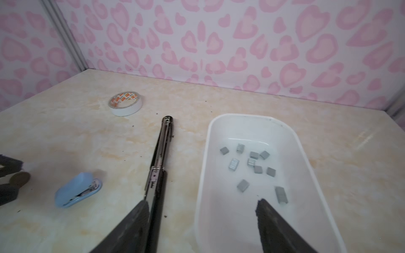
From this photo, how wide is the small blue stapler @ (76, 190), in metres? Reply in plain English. The breadth of the small blue stapler @ (76, 190) is about 0.037 m.
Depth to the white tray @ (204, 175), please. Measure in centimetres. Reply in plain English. The distance from the camera to the white tray @ (204, 175) is 20.3 cm.
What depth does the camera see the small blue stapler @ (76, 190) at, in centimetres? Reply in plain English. The distance between the lens and the small blue stapler @ (76, 190) is 23.6 cm.
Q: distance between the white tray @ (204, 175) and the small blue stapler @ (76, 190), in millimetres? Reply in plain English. The segment joining the white tray @ (204, 175) and the small blue stapler @ (76, 190) has a length of 218 mm.
